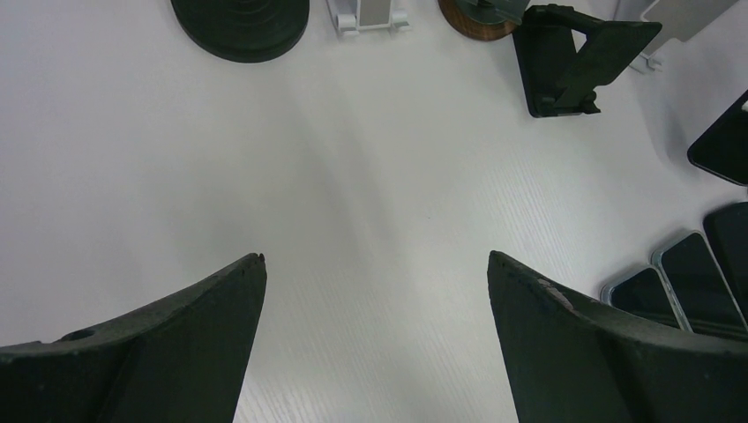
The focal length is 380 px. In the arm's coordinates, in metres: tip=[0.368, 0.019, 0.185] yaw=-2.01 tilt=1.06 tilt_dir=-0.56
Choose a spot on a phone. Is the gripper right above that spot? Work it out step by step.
Phone: pixel (697, 290)
Going straight down, the gripper lands at: (330, 268)
Error right in the picture ≈ 0.392 m
Error up in the picture ≈ -0.023 m
Picture right, in the arm's axes = (cos(yaw), sin(yaw)) = (cos(-2.01), sin(-2.01)) = (-0.425, -0.905)
Picture up, in the arm's axes = (-sin(yaw), cos(yaw)) = (0.905, -0.425)
Move = error right · picture right + error up · picture up = 0.392 · (-0.425, -0.905) + (-0.023) · (0.905, -0.425) = (-0.187, -0.345) m
Target = tip + move = (0.368, 0.019) + (-0.187, -0.345) = (0.181, -0.326) m
Distance to move = √((-0.187)² + (-0.345)²) = 0.392 m
Lined up (within 0.02 m)? 0.392 ≥ 0.02, so no
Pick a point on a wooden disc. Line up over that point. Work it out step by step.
Wooden disc: pixel (479, 31)
Going straight down, the gripper lands at: (330, 268)
Error right in the picture ≈ 0.141 m
Error up in the picture ≈ 0.234 m
Picture right, in the arm's axes = (cos(yaw), sin(yaw)) = (cos(-2.01), sin(-2.01)) = (-0.425, -0.905)
Picture up, in the arm's axes = (-sin(yaw), cos(yaw)) = (0.905, -0.425)
Move = error right · picture right + error up · picture up = 0.141 · (-0.425, -0.905) + 0.234 · (0.905, -0.425) = (0.152, -0.227) m
Target = tip + move = (0.368, 0.019) + (0.152, -0.227) = (0.520, -0.208) m
Distance to move = √(0.152² + (-0.227)²) = 0.273 m
Lined up before moving (within 0.02 m)? 0.273 ≥ 0.02, so no
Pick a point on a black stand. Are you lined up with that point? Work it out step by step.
Black stand: pixel (624, 39)
Going straight down, the gripper lands at: (330, 268)
Error right in the picture ≈ 0.235 m
Error up in the picture ≈ 0.191 m
Picture right, in the arm's axes = (cos(yaw), sin(yaw)) = (cos(-2.01), sin(-2.01)) = (-0.425, -0.905)
Picture up, in the arm's axes = (-sin(yaw), cos(yaw)) = (0.905, -0.425)
Move = error right · picture right + error up · picture up = 0.235 · (-0.425, -0.905) + 0.191 · (0.905, -0.425) = (0.073, -0.294) m
Target = tip + move = (0.368, 0.019) + (0.073, -0.294) = (0.441, -0.275) m
Distance to move = √(0.073² + (-0.294)²) = 0.303 m
Lined up (within 0.02 m)? 0.303 ≥ 0.02, so no
